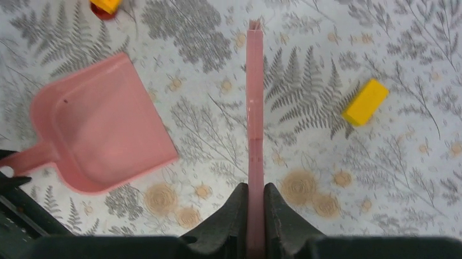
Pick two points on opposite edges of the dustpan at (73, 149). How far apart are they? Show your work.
Physical size ≈ 14.0 cm
Opposite edges: (45, 86), (94, 193)
Size in pixels = √((94 − 45)² + (193 − 86)²) = 118 px
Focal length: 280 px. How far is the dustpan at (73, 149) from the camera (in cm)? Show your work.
Distance = focal length × physical size / size in pixels = 280 × 14.0 / 118 = 33.2 cm
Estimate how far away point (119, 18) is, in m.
0.33
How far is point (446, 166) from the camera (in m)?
0.34
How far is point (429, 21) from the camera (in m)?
0.33
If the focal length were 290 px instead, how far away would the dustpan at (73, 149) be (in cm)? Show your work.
Distance = focal length × physical size / size in pixels = 290 × 14.0 / 118 = 34.4 cm
